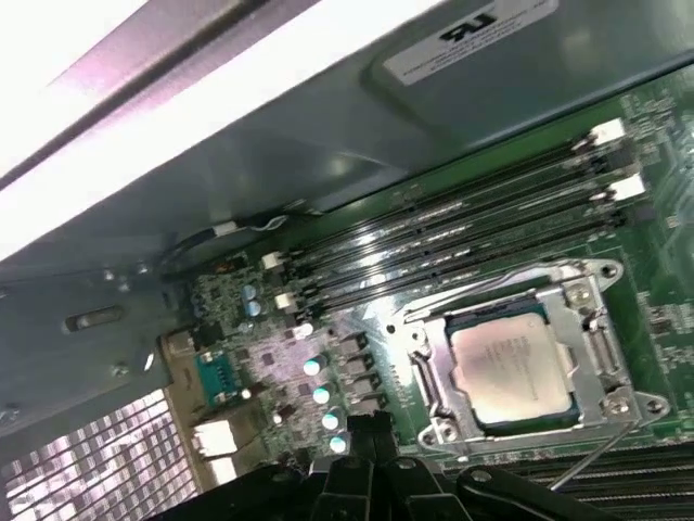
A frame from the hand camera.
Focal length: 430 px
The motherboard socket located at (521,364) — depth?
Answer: 0.177 meters.
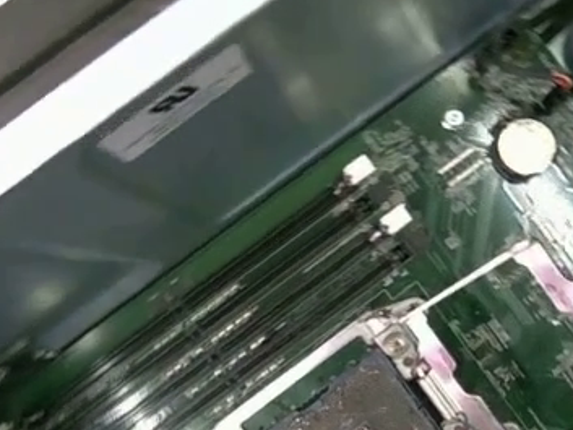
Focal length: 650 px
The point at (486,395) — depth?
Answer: 0.217 meters.
